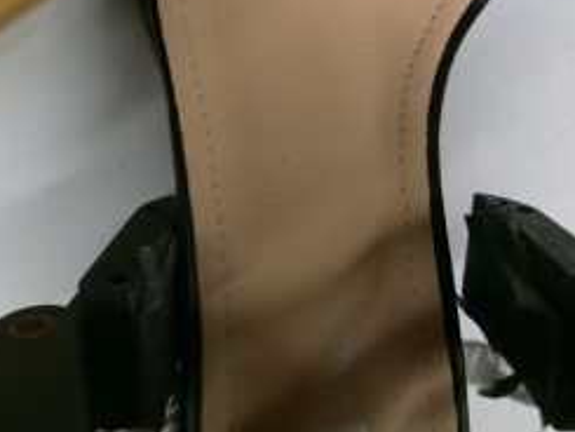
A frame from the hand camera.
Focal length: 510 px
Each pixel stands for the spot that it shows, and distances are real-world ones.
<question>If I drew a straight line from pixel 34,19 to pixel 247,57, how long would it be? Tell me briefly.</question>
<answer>The Euclidean distance from pixel 34,19 to pixel 247,57 measures 0.06 meters.</answer>
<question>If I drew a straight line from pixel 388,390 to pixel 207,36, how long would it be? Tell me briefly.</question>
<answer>The Euclidean distance from pixel 388,390 to pixel 207,36 measures 0.07 meters.</answer>
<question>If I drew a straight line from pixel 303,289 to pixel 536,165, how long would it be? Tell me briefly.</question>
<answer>The Euclidean distance from pixel 303,289 to pixel 536,165 measures 0.08 meters.</answer>
